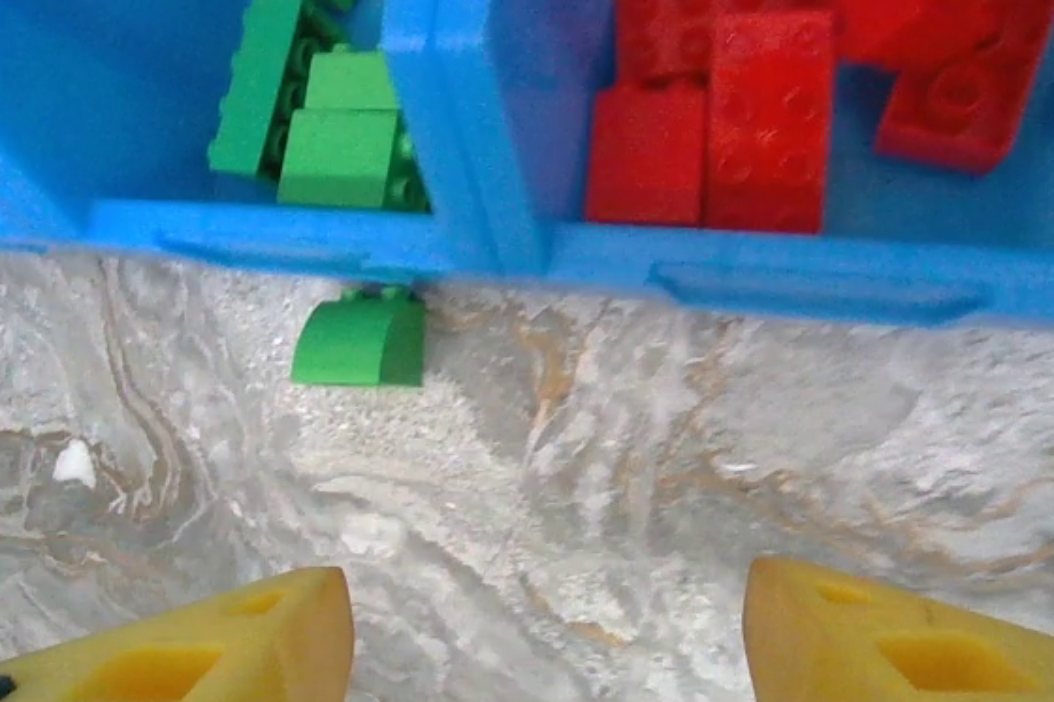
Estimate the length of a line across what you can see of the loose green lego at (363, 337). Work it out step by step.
True span ≈ 4.0 cm
Opposite edges: (300, 337), (424, 337)
Span in the image = 424 - 300 = 124 px
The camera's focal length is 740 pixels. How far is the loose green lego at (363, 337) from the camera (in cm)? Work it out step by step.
Depth = focal length * true span / span in the image = 740 * 4.0 / 124 = 23.9 cm
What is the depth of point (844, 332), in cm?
21.9
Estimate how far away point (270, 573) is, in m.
0.26
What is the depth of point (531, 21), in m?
0.16
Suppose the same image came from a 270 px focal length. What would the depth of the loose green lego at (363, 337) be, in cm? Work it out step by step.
Depth = focal length * true span / span in the image = 270 * 4.0 / 124 = 8.7 cm
